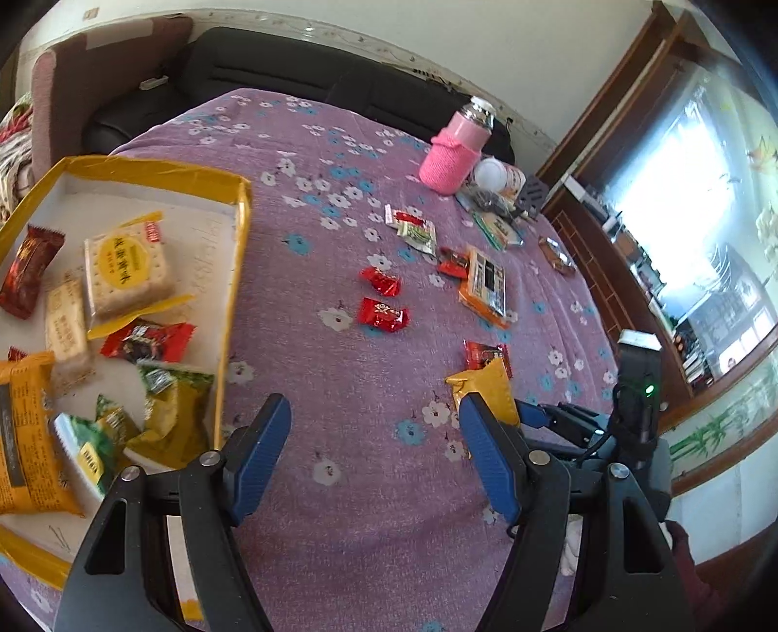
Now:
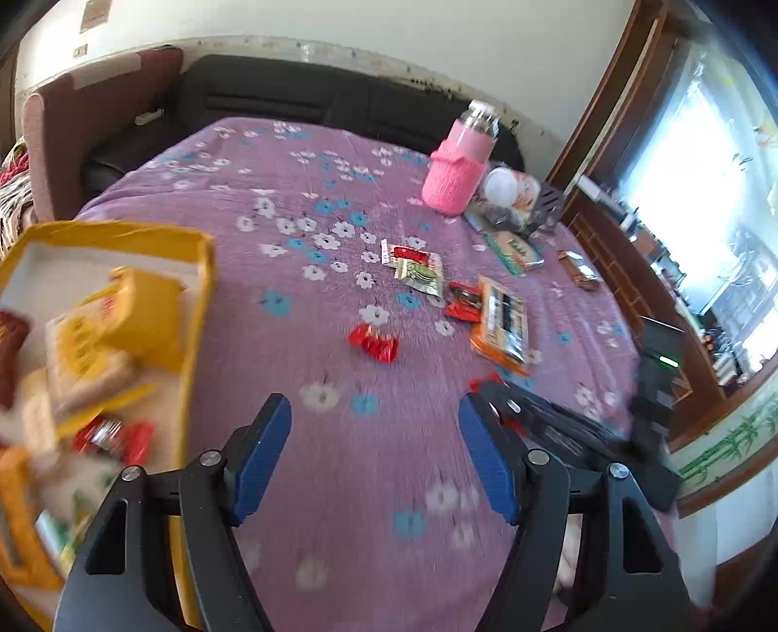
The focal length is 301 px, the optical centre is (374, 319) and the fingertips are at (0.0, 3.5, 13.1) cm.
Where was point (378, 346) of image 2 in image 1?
[384, 284]
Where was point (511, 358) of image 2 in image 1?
[492, 311]
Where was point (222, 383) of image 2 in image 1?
[252, 303]
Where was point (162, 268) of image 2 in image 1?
[196, 205]
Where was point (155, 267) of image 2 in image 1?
[189, 204]
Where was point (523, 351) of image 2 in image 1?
[503, 309]
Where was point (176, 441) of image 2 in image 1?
[217, 340]
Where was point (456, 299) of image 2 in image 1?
[447, 260]
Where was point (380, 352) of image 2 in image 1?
[385, 290]
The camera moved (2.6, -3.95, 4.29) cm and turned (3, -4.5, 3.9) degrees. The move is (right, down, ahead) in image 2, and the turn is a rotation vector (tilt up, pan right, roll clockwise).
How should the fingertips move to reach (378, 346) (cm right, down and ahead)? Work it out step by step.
In image 1: (384, 284)
Lens distortion: small
With the camera's turn undone = (384, 284) rotated by (-3, 4.5, -3.9) degrees = (406, 298)
Parallax in y = 298 - 346 = -48 px
Pixels from centre = 298 - 319 = -21 px
Depth = (focal length * move down - pixels from centre * move ahead) / parallax = (301 * (-3.95) - (-21) * 4.29) / (-48) = (-1188.95 - (-90.09)) / (-48) = -1098.86 / (-48) = 22.9 cm
Right of the camera = (x - centre x) * depth / focal length = (378 - 374) * 22.9 / 301 = 0.3 cm
Down from the camera = (y - centre y) * depth / focal length = (346 - 319) * 22.9 / 301 = 2.1 cm
Offset = (right, down, depth) - fingertips = (0.3, 2.1, 22.9) - (0.0, 3.5, 13.1) = (0.3, -1.4, 9.8) cm
Would the fingertips close on that exact spot? no
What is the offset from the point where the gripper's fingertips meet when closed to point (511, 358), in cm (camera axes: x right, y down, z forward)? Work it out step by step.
In image 1: (492, 311)
Lens distortion: too large to triangulate
Depth by eye ≈ 26.4 cm
Right of the camera ≈ 13.0 cm
Down from the camera ≈ 3.8 cm
Offset = (right, down, depth) - fingertips = (13.0, 3.8, 26.4) - (0.0, 3.5, 13.1) = (13.0, 0.3, 13.3) cm
Would the fingertips close on that exact spot? no
